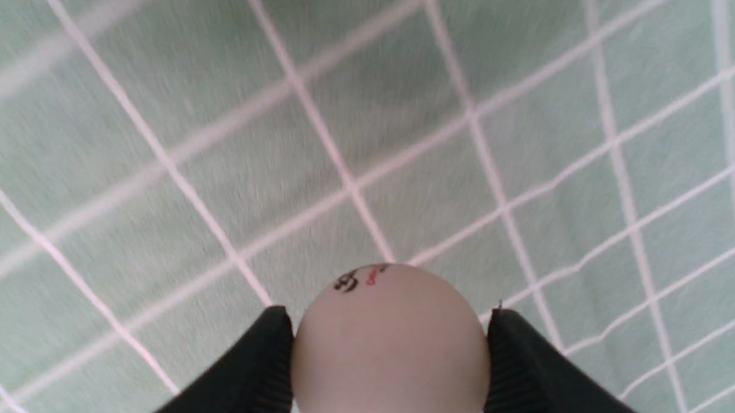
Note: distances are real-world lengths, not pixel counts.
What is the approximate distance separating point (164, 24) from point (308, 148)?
48 millimetres

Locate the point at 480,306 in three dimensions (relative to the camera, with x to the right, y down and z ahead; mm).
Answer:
(42, 37, 204)

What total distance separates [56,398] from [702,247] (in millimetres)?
240

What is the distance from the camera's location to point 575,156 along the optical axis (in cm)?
18.0

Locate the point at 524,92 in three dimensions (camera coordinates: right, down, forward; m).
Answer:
(0.047, -0.034, 0.164)

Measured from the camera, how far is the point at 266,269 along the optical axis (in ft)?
0.573

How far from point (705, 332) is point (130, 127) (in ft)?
0.804

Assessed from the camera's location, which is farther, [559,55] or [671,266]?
[671,266]

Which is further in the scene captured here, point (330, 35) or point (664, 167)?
point (664, 167)

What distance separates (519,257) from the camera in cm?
19.6

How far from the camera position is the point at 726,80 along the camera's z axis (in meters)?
0.180

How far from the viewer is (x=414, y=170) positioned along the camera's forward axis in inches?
6.63

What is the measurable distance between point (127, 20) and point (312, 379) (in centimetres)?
10.0

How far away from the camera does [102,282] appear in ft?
0.537

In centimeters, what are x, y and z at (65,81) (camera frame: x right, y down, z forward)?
(-7.5, -3.1, 13.9)

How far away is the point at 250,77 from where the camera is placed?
0.148 metres

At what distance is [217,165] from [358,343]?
8.0 cm

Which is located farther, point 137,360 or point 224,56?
point 137,360

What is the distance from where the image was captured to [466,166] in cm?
17.2

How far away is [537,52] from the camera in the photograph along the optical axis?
15.8 cm

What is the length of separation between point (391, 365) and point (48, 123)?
108mm
